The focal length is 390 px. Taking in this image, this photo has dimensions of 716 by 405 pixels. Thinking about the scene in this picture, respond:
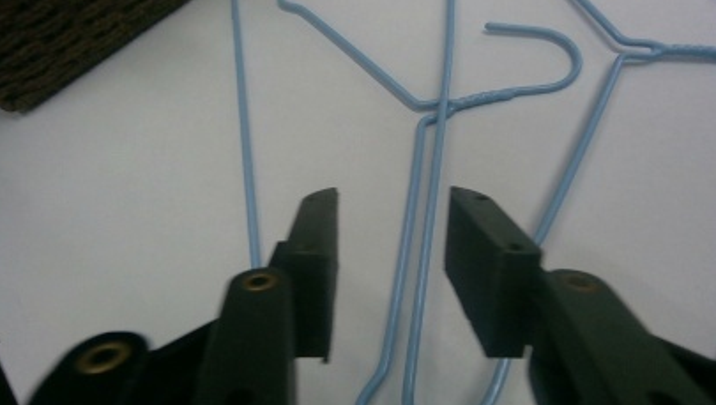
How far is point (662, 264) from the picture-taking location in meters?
0.161

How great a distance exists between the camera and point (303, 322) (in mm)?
76

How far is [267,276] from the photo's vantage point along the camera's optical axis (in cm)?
7.2

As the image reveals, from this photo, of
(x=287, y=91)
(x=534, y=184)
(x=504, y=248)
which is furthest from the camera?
(x=287, y=91)

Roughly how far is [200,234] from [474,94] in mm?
166

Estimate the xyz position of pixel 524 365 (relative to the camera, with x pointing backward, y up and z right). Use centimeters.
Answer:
(-15.1, -6.4, 6.6)

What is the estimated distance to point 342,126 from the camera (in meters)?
0.220

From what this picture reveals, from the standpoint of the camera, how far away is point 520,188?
0.186 m

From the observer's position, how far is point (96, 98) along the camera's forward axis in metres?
0.262

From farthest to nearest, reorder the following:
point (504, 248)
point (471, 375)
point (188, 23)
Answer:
point (188, 23) → point (471, 375) → point (504, 248)

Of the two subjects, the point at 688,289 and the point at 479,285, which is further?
the point at 688,289

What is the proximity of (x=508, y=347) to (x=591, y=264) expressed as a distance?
0.368 feet

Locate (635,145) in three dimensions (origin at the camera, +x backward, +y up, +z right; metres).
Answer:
(-0.188, 0.028, 0.137)

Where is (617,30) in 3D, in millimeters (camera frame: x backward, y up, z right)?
(-220, 99, 150)

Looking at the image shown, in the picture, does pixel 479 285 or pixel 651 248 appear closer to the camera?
pixel 479 285

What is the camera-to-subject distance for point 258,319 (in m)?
0.061

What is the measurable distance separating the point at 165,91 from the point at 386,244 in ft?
0.610

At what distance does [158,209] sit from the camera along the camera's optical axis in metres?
0.212

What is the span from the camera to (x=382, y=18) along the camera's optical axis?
0.259 metres

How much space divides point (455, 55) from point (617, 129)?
0.322 ft

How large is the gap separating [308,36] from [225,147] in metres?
0.099

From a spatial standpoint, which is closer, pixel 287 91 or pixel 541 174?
pixel 541 174

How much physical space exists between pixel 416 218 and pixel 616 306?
125 millimetres
